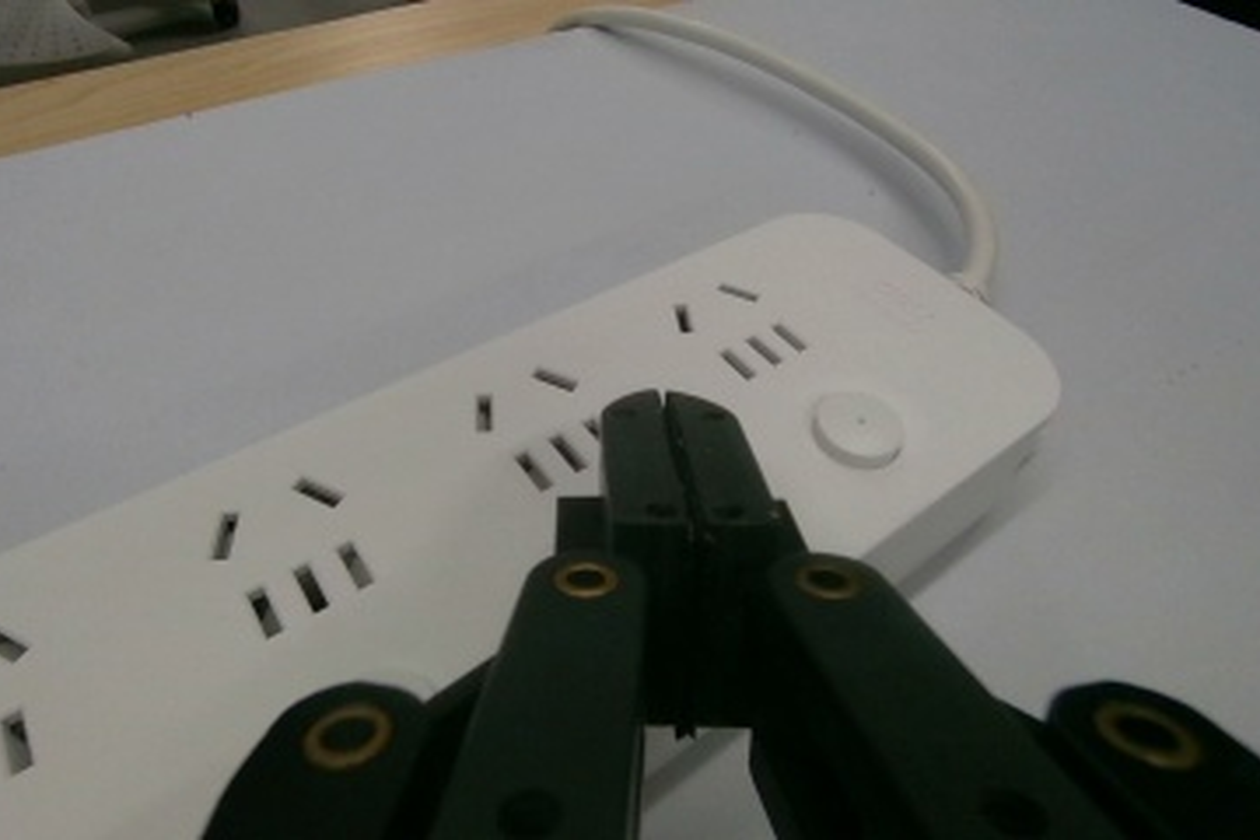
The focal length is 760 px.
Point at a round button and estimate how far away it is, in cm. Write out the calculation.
Pixel: (855, 421)
Edge pixels: (813, 430), (901, 430)
Span in the image = 901 - 813 = 88 px
Actual span ≈ 1.5 cm
Depth = focal length · actual span / span in the image = 760 · 1.5 / 88 = 13.0 cm
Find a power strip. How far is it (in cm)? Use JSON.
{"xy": [71, 684], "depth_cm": 9.2}
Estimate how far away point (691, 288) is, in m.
0.145
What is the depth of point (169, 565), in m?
0.103
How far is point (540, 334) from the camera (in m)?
0.136
